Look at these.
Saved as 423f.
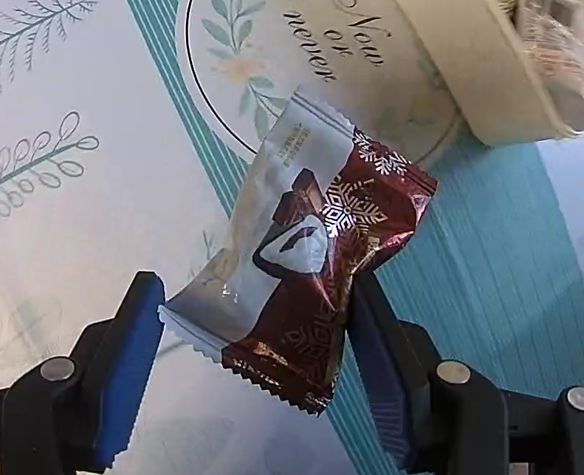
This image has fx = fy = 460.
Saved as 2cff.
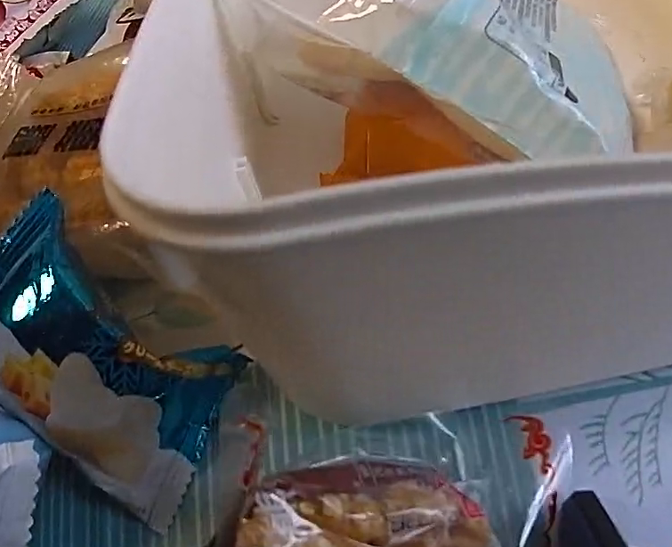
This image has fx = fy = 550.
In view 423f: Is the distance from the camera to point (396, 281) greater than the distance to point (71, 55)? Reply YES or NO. YES
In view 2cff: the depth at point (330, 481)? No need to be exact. It's about 4 inches away.
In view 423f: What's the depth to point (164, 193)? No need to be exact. 10 inches or so.
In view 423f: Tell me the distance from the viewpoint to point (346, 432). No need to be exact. Looks like 11 inches.
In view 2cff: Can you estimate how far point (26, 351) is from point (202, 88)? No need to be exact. Best guess: 3 inches.
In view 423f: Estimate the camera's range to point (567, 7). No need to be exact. I'd estimate 8 inches.
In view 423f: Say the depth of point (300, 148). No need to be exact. Approximately 5 inches.
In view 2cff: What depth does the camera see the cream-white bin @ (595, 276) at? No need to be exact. Depth: 3 inches.
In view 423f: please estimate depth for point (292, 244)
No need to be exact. About 5 inches.
